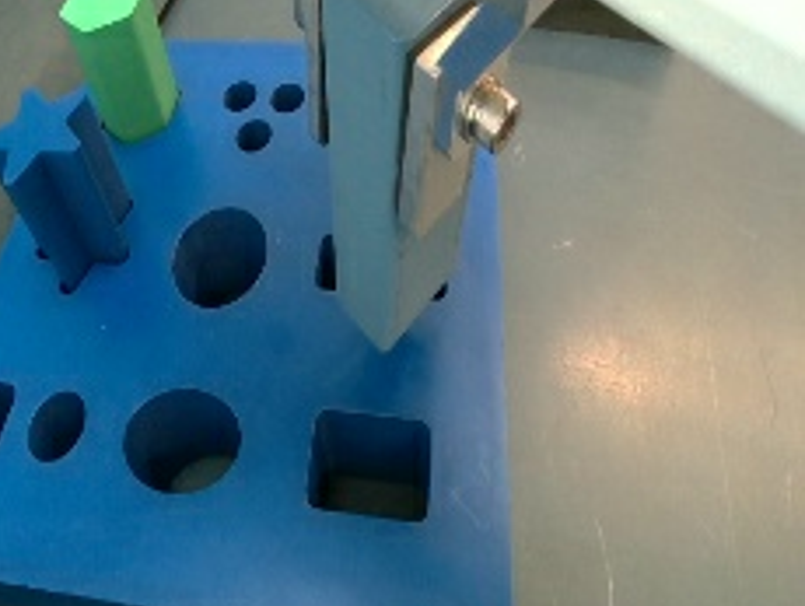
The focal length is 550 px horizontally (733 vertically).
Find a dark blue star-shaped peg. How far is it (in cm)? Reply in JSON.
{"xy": [57, 166], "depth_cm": 21.6}
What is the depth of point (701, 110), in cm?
34.0
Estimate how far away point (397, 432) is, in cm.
21.2
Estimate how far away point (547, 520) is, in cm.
23.2
